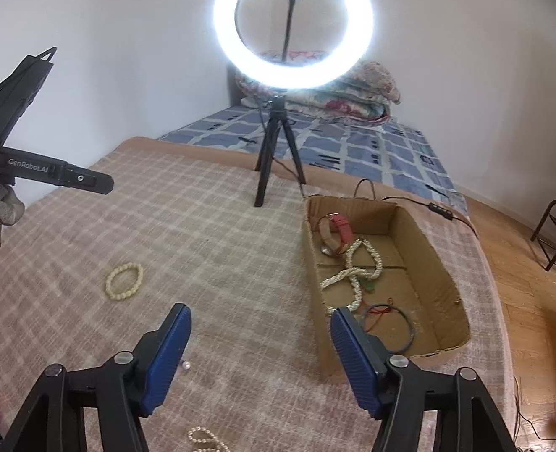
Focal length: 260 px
From the viewpoint of this shot, is the cardboard box seen at column 436, row 266 under 40 cm away? Yes.
closer one? pixel column 255, row 386 / the watch seen at column 342, row 227 Pixel column 255, row 386.
does pixel column 260, row 276 sit closer to the lens than pixel column 242, row 224 does Yes.
does pixel column 466, row 324 sit closer to the lens than pixel column 276, row 249 does Yes.
